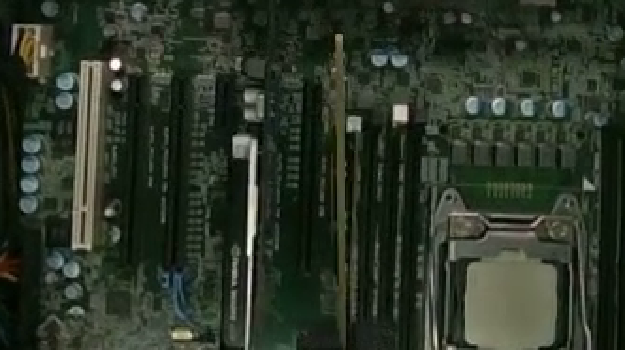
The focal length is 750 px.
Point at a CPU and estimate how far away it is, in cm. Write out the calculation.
Position in the image: (507, 302)
Edge pixels: (465, 304), (558, 304)
Size in pixels = 558 - 465 = 93 px
Actual size ≈ 4.3 cm
Distance = focal length * actual size / size in pixels = 750 * 4.3 / 93 = 34.7 cm
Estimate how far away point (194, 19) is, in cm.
35.5
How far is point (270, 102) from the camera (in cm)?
35.2
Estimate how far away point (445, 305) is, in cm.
34.7
